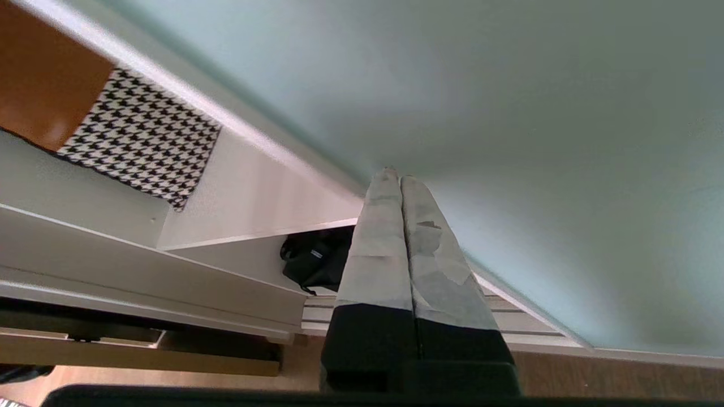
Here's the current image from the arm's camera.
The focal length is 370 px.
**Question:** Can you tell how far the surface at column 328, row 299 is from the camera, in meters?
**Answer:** It's 1.049 m away.

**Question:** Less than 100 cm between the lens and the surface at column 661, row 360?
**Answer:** yes

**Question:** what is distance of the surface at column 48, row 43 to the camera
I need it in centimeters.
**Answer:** The camera is 56.1 cm from the surface at column 48, row 43.

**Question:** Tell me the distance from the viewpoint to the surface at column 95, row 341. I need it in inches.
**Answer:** Maybe 32.0 in.

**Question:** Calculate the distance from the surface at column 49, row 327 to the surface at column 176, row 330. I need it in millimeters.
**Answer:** About 269 mm.

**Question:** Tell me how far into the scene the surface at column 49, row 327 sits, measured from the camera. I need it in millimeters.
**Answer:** Roughly 752 mm from the viewpoint.

